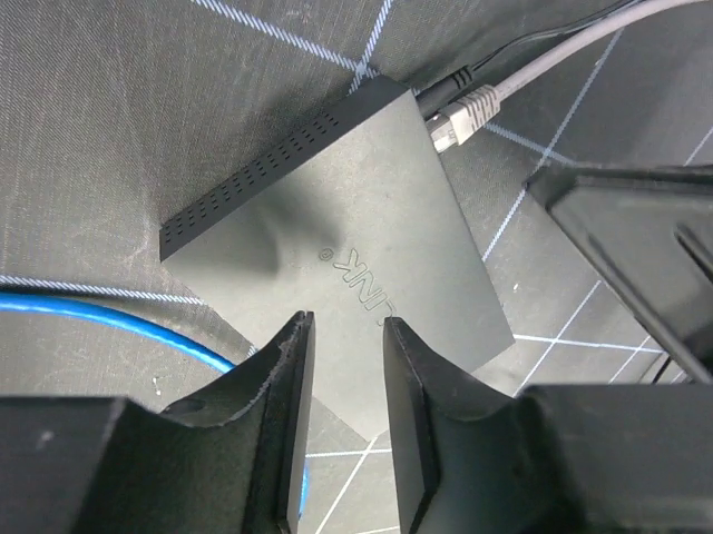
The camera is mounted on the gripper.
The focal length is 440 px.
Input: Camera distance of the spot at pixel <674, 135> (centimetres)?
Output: 23.2 centimetres or so.
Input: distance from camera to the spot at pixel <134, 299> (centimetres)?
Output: Maybe 17.4 centimetres.
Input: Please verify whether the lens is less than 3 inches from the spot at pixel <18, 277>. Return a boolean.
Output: false
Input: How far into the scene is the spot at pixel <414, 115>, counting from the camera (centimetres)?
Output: Looks like 14.1 centimetres.
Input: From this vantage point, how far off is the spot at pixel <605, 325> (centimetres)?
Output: Close to 31.5 centimetres.
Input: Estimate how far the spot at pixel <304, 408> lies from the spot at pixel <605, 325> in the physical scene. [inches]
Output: Straight line: 10.8 inches.
